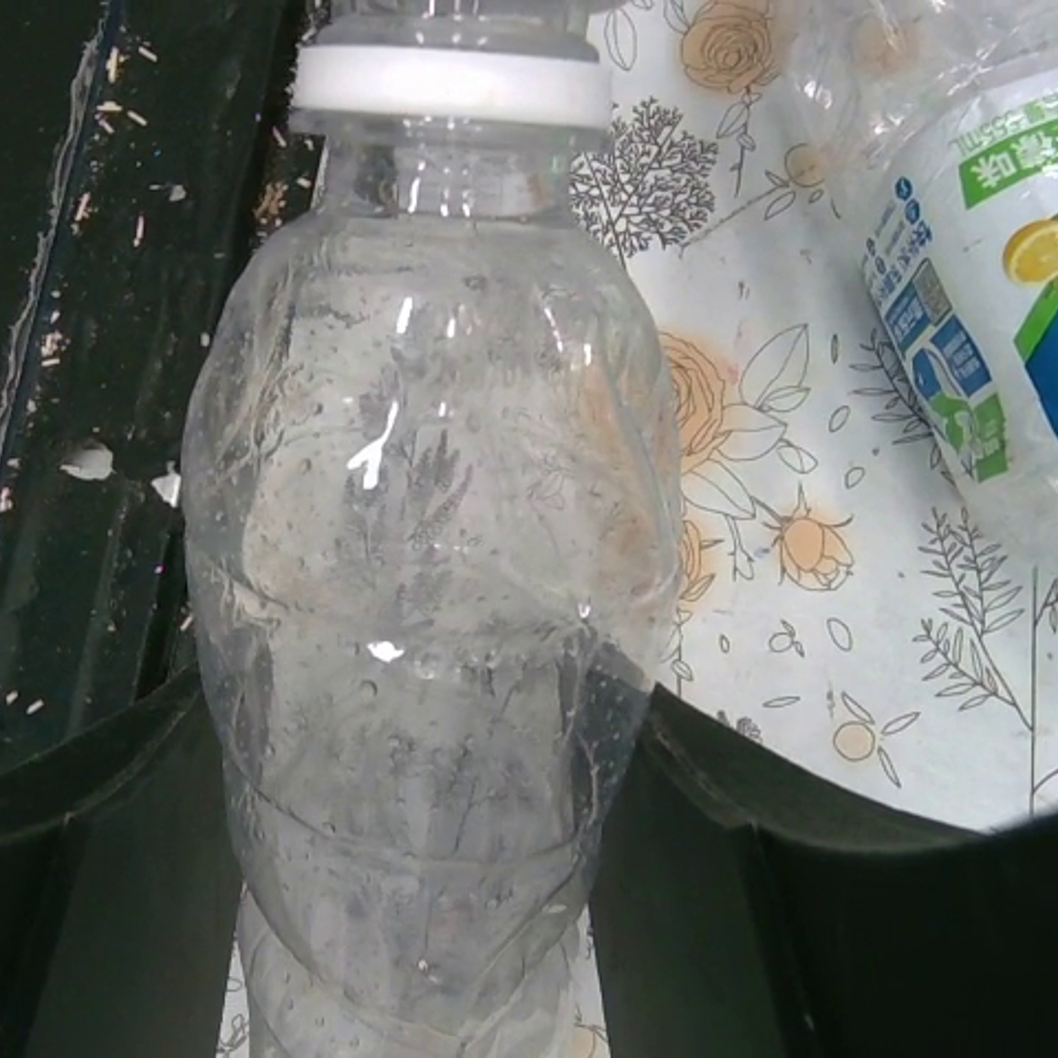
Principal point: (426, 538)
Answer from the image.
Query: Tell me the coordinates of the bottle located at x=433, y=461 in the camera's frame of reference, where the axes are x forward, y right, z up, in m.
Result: (0.078, 0.001, 0.007)
